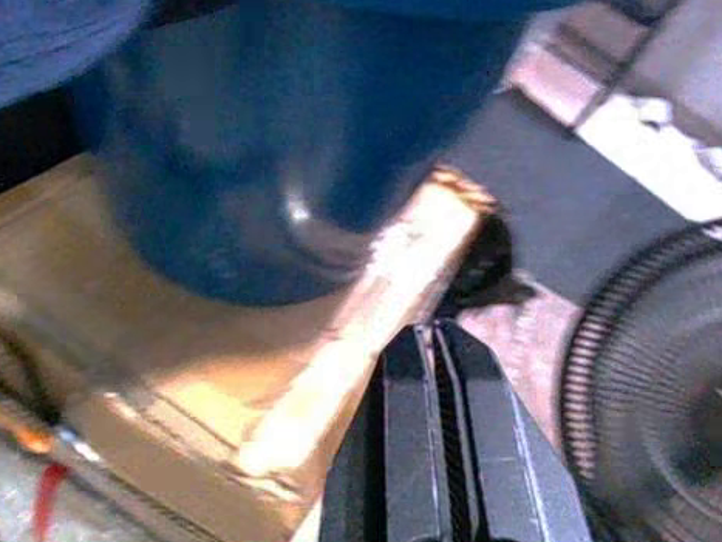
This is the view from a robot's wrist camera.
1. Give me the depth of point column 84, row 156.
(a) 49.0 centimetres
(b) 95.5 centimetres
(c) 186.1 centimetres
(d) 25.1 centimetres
a
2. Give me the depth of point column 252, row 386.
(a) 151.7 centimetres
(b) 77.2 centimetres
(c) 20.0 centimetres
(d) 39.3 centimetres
d
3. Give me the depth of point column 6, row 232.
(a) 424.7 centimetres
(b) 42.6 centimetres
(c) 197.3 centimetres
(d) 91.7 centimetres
b
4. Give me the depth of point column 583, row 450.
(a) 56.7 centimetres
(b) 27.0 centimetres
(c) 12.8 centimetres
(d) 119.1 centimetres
a
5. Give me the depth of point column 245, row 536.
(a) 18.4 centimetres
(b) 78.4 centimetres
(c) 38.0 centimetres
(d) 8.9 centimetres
c
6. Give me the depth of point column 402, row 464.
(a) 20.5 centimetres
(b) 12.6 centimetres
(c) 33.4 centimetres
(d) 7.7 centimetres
d
